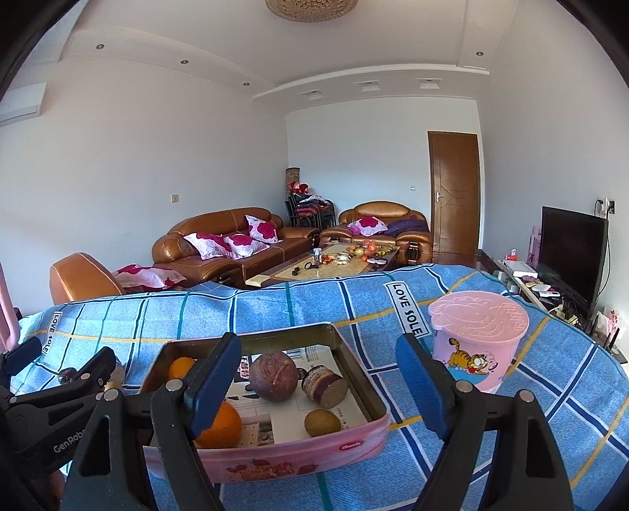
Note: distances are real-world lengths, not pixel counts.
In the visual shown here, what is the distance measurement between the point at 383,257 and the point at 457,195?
2611 mm

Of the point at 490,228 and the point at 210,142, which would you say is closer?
the point at 210,142

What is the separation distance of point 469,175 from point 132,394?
441.7 centimetres

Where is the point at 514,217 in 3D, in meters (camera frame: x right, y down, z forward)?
(2.452, -0.656, 2.212)

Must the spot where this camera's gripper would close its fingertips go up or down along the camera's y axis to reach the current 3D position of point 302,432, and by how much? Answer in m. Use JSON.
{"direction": "down", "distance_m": 0.100}

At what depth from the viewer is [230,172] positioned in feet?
9.977

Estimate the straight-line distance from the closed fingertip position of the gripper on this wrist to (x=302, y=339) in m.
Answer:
0.152

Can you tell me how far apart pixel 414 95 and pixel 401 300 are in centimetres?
439.3

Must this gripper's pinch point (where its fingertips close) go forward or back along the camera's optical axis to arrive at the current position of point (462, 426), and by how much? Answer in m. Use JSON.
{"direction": "back", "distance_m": 0.077}

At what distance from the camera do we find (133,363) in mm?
238

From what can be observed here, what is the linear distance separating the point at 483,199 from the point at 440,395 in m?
4.332

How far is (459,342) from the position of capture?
16.8 cm

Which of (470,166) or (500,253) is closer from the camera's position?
(500,253)

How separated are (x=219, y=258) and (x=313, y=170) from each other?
282.8 centimetres

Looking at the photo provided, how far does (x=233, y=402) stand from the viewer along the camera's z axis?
0.205 meters

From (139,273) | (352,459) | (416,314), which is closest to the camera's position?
(352,459)

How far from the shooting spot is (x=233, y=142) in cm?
298.6

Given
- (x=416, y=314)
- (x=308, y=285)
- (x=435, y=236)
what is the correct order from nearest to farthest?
(x=416, y=314), (x=308, y=285), (x=435, y=236)

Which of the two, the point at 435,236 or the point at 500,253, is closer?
the point at 500,253

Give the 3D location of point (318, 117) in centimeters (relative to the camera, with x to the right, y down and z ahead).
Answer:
(2.6, -284.9, 386.0)

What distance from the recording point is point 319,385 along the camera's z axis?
193 mm

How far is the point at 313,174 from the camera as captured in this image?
4179mm

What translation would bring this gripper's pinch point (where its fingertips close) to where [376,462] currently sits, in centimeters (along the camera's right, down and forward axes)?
(4.4, 11.0, 0.9)

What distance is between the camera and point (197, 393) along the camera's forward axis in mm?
68

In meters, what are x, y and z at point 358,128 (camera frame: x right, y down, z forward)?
(0.728, -2.490, 3.678)

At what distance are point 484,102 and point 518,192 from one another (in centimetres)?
179.3

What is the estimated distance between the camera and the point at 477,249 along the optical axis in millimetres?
3479
